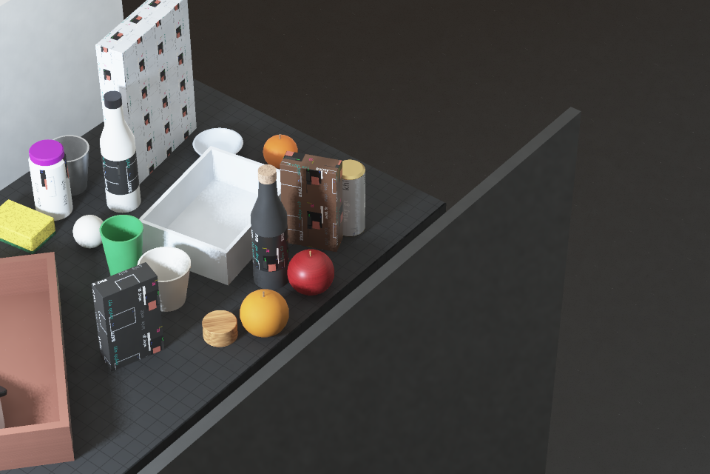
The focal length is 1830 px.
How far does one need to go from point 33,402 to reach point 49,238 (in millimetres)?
393

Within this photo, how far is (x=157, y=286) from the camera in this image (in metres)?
2.851

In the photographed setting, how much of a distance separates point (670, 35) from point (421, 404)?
266.8 centimetres

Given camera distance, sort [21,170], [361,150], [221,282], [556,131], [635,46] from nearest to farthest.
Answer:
1. [556,131]
2. [221,282]
3. [21,170]
4. [361,150]
5. [635,46]

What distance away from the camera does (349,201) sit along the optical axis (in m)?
3.093

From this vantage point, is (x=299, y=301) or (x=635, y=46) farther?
(x=635, y=46)

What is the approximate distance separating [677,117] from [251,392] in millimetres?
2800

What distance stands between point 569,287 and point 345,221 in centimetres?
145.3

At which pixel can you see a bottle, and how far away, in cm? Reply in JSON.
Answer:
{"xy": [119, 158], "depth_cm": 312.2}

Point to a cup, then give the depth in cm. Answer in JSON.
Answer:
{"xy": [169, 275], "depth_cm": 303.8}

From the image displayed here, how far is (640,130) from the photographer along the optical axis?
16.215ft

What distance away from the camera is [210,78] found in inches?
201.79

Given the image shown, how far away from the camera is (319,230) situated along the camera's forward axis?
121.98 inches

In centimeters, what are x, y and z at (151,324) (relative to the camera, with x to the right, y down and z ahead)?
(-32.3, 13.9, 289.0)

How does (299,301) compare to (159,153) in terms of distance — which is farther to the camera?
(159,153)

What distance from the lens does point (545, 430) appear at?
3.373 metres

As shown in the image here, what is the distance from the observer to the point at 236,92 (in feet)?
16.649

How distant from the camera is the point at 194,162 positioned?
125.74 inches

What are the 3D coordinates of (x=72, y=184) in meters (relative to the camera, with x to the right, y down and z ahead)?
(-0.498, -0.092, 3.215)
